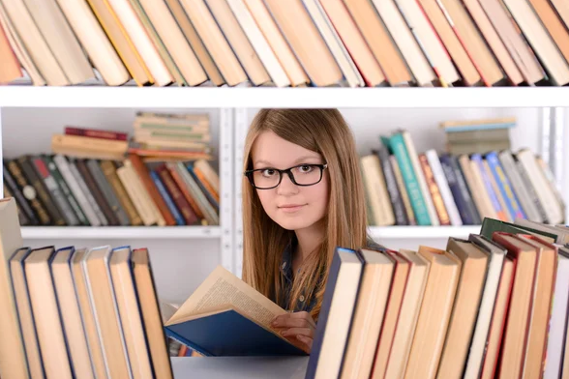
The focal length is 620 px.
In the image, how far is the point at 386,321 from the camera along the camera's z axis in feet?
2.46

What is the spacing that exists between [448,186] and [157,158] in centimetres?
116

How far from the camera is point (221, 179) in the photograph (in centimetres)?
246

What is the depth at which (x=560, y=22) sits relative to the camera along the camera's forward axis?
2.67ft

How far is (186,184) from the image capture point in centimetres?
247

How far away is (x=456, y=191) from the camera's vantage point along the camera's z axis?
2443 millimetres

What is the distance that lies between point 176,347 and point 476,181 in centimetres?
133

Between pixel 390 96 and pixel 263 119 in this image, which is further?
pixel 263 119

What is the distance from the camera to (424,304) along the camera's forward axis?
0.76 m

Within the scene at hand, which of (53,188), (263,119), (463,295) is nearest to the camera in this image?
(463,295)

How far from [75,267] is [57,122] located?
2.12 m

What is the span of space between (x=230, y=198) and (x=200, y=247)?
41 centimetres

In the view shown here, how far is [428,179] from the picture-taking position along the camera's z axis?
2410 mm

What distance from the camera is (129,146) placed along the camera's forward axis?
97.6 inches

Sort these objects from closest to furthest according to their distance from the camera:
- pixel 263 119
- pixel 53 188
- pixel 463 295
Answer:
pixel 463 295
pixel 263 119
pixel 53 188

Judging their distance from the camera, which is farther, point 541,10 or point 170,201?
point 170,201

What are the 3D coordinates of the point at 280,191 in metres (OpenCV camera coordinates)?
(-0.01, 0.00, 1.27)

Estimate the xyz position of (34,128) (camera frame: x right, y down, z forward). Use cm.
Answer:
(-109, -27, 270)

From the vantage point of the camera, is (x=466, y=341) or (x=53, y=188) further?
(x=53, y=188)

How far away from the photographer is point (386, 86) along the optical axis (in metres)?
0.83

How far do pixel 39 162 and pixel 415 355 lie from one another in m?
2.00

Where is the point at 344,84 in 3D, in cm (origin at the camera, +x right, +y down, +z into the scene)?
(8, -14, 83)

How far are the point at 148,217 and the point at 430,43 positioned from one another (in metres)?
1.83
